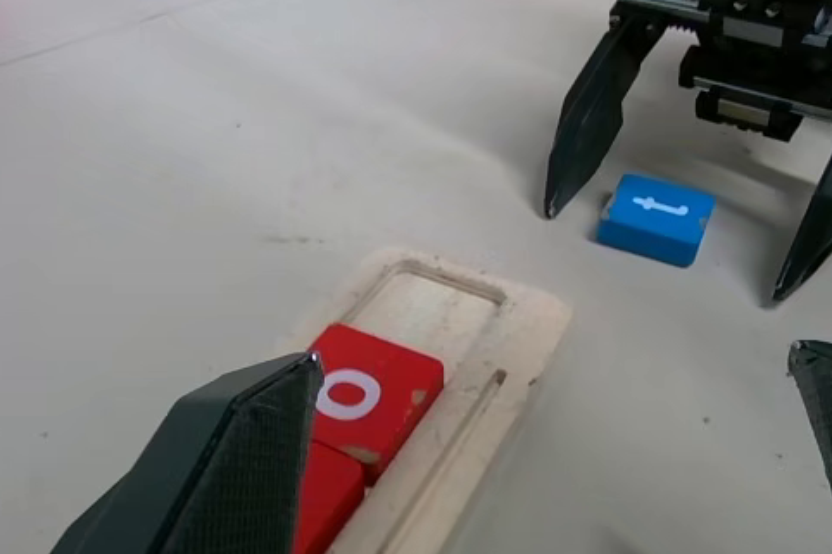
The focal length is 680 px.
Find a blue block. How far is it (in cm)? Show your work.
Location: (655, 220)
Opposite edges: (608, 204), (703, 232)
Size in pixels = sqrt((703 - 608)**2 + (232 - 204)**2) = 99 px
Physical size ~ 3.1 cm
Distance from the camera = focal length * physical size / size in pixels = 680 * 3.1 / 99 = 21.3 cm
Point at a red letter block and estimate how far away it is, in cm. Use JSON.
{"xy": [382, 385], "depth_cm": 15.6}
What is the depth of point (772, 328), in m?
0.195
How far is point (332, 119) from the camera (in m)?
0.264
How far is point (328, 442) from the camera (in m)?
0.143
